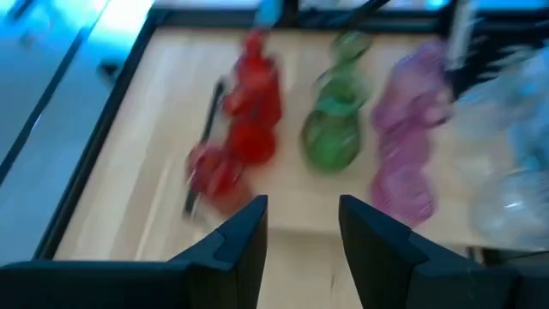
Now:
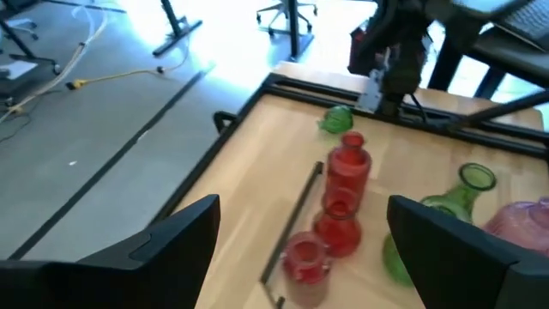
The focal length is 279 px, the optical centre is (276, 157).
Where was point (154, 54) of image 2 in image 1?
[13, 16]
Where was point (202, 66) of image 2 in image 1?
[82, 22]
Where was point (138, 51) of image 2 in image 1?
out of view
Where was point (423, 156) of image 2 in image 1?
[331, 56]
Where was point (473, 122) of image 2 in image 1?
[368, 11]
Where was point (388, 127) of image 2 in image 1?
[293, 35]
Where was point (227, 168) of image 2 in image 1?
[134, 121]
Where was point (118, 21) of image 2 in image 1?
out of view
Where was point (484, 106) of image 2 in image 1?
out of view
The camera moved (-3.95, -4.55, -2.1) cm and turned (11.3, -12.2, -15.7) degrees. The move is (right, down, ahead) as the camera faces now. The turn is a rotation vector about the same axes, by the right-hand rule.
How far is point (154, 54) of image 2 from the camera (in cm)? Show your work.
Match in image 1: (13, 16)
Lens distortion: small
Corrected for the turn = (13, 16) rotated by (-11.3, 12.2, 15.7) degrees = (152, 49)
Parallax in y = 49 − 54 = -5 px, too small to triangulate
Depth ≈ 283.0 cm
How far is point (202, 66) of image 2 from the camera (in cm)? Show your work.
Match in image 1: (82, 22)
Lens distortion: small
Corrected for the turn = (82, 22) rotated by (-11.3, 12.2, 15.7) degrees = (198, 62)
Parallax in x = 198 − 202 = -4 px, too small to triangulate
Depth ≈ 261.9 cm
